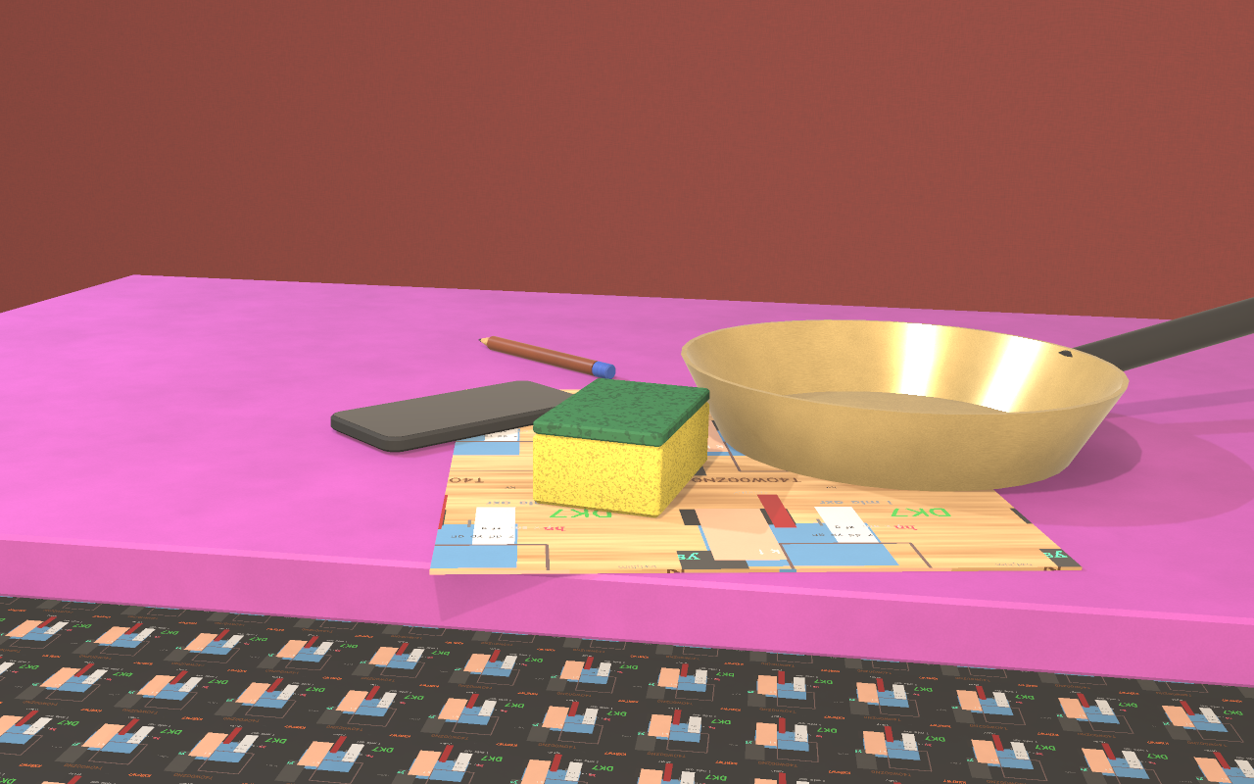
closer one? the pen near (551, 357) / point (22, 635)
A) the pen near (551, 357)
B) point (22, 635)

A) the pen near (551, 357)

Measure the phone near (448, 416) to the pan near (930, 384), straight line.
A) 305 mm
B) 130 mm
C) 199 mm
D) 84 mm

A) 305 mm

Which is the more distant of the sponge near (620, 447) and the phone near (448, 416)?
A) the sponge
B) the phone

B) the phone

how much behind point (678, 453) is point (926, 41)
A) 2534 mm
B) 1285 mm
C) 4999 mm
D) 9860 mm

A) 2534 mm

Which has more distance from the camera: the pan near (930, 384) or point (578, 501)?
A) point (578, 501)
B) the pan near (930, 384)

B) the pan near (930, 384)

Estimate depth: point (1225, 273).
A) 2962 mm
B) 1492 mm

A) 2962 mm

What's the depth to point (1233, 310)?
A) 762 mm
B) 2162 mm
C) 3643 mm
D) 1284 mm

A) 762 mm

